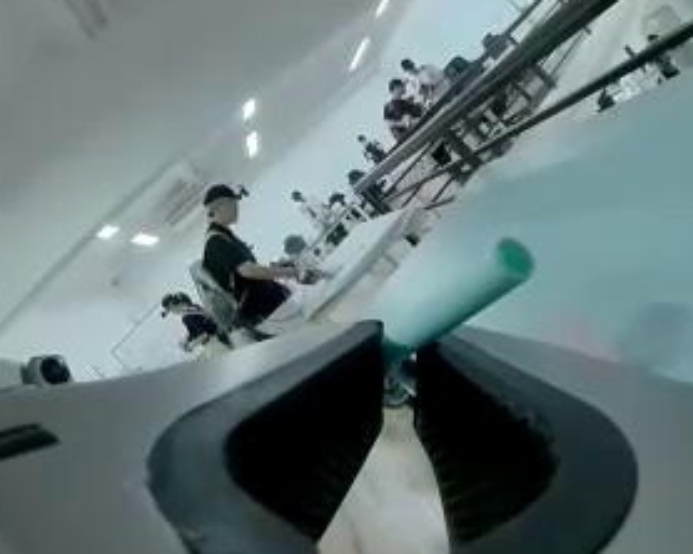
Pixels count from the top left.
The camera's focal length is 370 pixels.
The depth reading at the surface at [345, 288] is 2.02 m.
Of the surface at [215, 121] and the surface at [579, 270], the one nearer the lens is the surface at [579, 270].
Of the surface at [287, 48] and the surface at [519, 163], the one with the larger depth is the surface at [287, 48].
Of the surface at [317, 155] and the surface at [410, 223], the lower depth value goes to the surface at [410, 223].
